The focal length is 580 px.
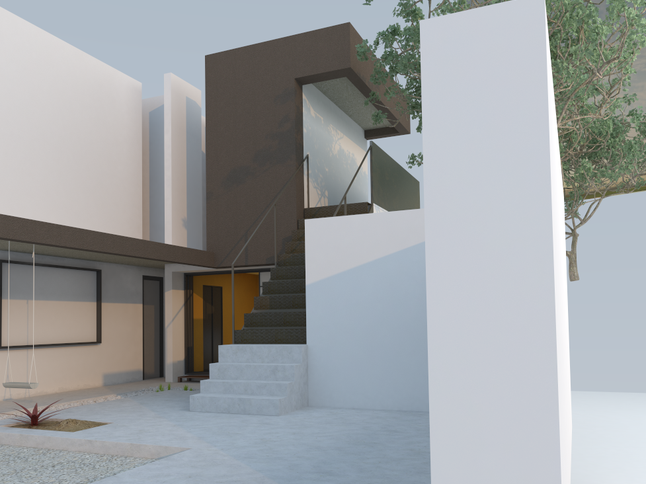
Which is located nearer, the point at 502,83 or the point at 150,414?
the point at 502,83

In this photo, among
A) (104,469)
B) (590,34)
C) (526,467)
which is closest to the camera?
(526,467)

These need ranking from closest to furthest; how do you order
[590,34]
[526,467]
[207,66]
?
[526,467]
[590,34]
[207,66]

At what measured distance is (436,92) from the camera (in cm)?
245

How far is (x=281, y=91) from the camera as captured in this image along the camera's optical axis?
9.96 meters

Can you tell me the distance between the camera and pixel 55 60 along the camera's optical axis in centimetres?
988

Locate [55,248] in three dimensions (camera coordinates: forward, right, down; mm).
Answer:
(8436, -3848, 95)

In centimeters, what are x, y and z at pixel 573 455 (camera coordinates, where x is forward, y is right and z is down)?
(719, 319, 271)

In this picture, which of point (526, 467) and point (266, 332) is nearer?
point (526, 467)

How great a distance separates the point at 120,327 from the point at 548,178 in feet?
31.9

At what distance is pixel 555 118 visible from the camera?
3.34 meters

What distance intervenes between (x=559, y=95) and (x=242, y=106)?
6.20m

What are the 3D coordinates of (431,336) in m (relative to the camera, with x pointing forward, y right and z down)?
(2.33, 0.44, 0.38)

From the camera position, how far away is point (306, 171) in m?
10.1

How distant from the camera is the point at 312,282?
699cm

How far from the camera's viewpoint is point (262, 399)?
622cm

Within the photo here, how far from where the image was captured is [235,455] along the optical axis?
4.30m

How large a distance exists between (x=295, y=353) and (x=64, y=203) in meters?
5.28

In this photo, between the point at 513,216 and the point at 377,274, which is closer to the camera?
the point at 513,216

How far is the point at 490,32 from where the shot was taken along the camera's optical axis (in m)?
2.39

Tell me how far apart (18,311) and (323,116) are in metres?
6.06

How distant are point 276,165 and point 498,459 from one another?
26.5 feet

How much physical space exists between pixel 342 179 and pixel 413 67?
13.0ft
